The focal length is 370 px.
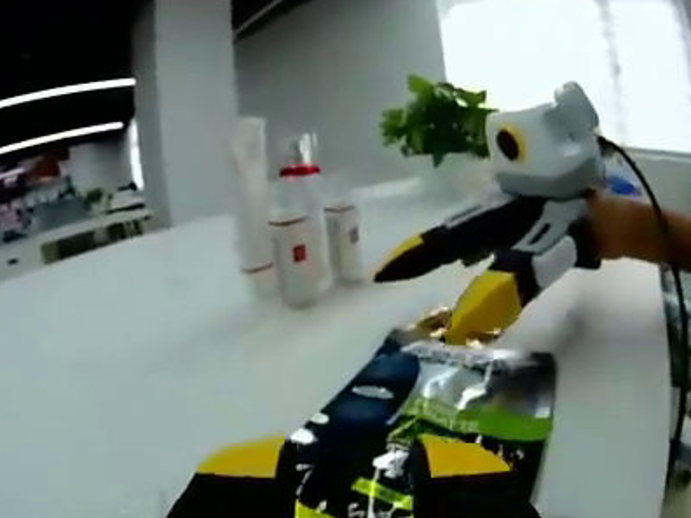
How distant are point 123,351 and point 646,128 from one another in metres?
2.469

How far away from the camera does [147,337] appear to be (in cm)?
30.2

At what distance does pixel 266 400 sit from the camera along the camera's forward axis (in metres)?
0.205

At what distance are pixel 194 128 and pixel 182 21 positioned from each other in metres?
0.951

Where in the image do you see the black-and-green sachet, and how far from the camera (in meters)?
(423, 414), 0.174 meters

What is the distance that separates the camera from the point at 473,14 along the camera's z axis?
1.995 metres

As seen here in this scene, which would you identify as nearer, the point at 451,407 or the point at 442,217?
the point at 451,407

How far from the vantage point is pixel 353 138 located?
293.2 cm

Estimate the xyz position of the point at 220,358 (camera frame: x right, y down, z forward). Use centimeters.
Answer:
(-9.4, 7.4, 26.0)

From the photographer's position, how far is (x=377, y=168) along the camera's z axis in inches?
113.30

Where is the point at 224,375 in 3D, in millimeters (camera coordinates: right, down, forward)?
(-83, 80, 235)

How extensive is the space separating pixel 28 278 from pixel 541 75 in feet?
8.566

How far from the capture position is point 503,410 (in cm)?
16.6

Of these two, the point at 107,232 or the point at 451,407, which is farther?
the point at 107,232

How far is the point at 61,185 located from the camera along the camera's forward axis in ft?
12.815

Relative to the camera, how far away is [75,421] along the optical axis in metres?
0.177

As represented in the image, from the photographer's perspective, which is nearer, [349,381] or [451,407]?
[451,407]

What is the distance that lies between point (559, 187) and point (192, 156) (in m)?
2.893
